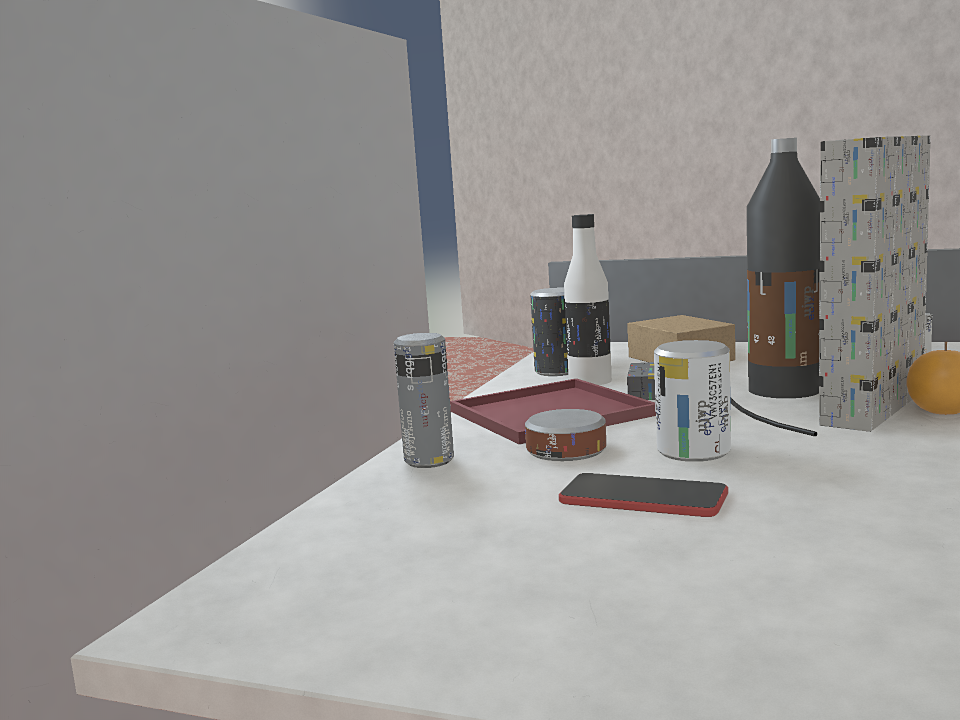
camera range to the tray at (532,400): 46.5 inches
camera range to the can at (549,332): 51.6 inches
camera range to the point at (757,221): 43.2 inches
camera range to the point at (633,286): 62.6 inches
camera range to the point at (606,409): 43.8 inches
